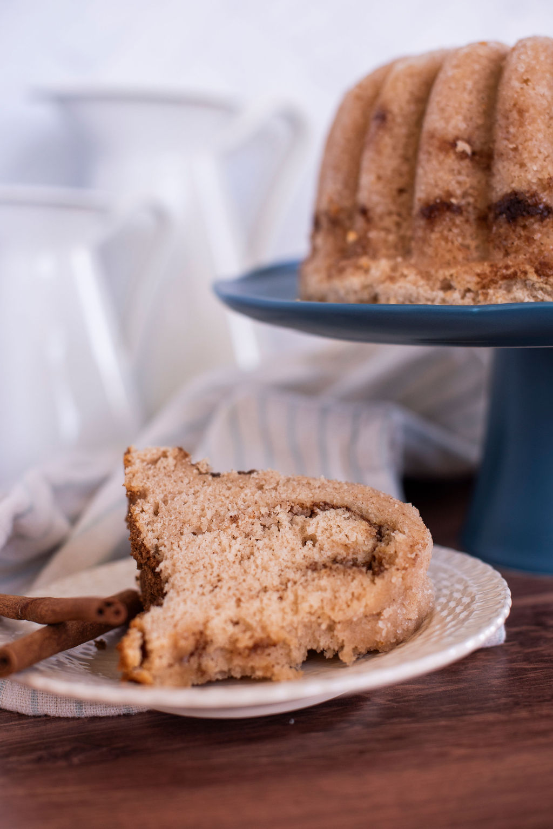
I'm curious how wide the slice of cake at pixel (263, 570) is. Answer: 10.9 cm
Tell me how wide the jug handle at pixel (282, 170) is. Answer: 5.1 cm
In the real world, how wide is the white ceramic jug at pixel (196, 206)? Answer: 16.9 cm
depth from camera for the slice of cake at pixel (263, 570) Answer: 41.5 cm
